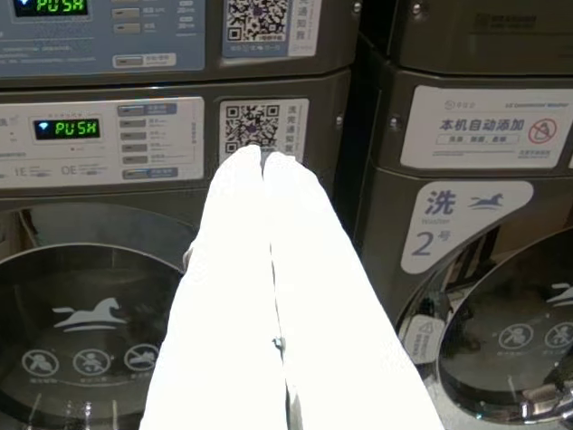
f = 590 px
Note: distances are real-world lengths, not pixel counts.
Measure how far the point at (48,38) and the point at (163,87) are from each other.
~12.5 centimetres
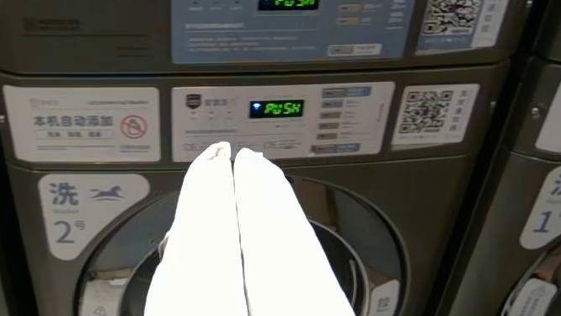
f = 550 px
Measure how far the point at (120,235) and the point at (452,44) are from each other.
~49.9 centimetres
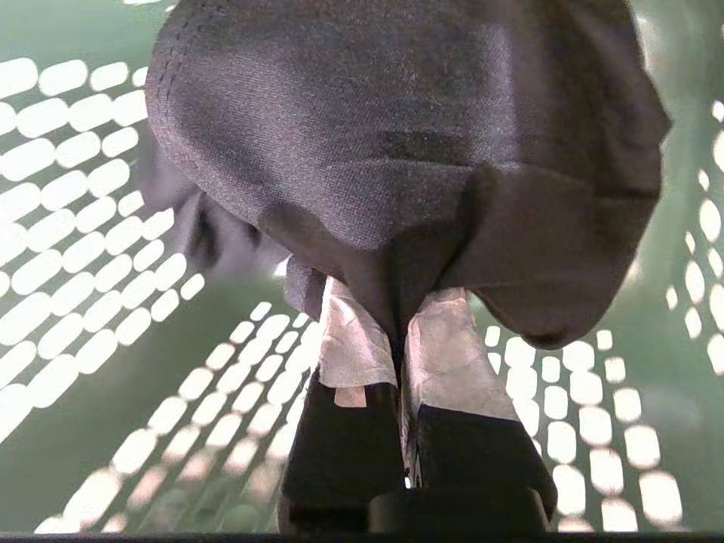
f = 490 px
Measure how far the point at (30,268) and the point at (56,219) are from each other.
~3.1 centimetres
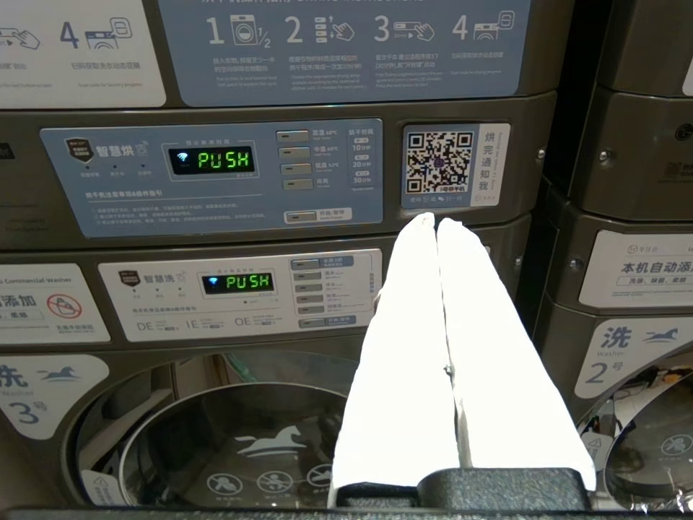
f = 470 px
Measure how far the control panel at (212,176) and the point at (219,464) are from each other.
~46.9 centimetres
